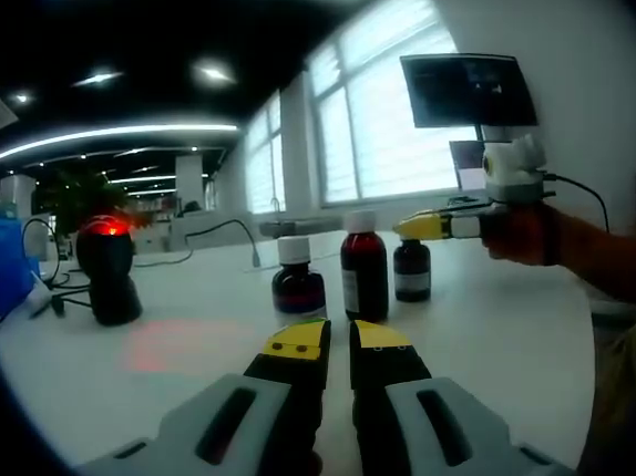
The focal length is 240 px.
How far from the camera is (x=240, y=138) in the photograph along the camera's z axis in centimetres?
408.5

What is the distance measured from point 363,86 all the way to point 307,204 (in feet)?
4.322

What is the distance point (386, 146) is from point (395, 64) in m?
0.673

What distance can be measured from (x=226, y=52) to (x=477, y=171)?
9.246ft

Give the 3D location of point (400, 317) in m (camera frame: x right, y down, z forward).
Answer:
(0.087, 0.086, 0.231)

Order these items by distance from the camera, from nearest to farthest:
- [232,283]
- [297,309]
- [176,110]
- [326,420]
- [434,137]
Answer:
[326,420], [297,309], [232,283], [434,137], [176,110]

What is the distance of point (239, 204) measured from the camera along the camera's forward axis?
14.745 ft

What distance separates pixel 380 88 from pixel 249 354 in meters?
1.900

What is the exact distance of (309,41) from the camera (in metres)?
2.039

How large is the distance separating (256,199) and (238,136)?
139.4 cm

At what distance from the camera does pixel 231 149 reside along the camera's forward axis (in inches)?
174.54

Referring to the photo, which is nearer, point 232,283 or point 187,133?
point 232,283

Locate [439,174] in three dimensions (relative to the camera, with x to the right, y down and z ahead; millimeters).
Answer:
(758, -395, 1292)

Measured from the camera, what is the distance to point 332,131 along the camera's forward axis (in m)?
2.034

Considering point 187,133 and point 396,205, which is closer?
point 396,205

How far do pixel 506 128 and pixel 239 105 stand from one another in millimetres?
3545

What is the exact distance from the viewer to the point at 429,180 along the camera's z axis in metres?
1.362

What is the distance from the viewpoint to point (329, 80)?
193.6 cm

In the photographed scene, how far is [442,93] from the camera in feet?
2.410

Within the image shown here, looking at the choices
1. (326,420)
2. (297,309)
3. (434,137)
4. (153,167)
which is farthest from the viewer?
(153,167)

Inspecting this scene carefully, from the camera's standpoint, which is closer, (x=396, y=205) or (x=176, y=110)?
(x=396, y=205)

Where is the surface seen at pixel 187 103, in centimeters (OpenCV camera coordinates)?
(-193.8, -190.9, 261.4)

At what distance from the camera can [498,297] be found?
21.4 cm
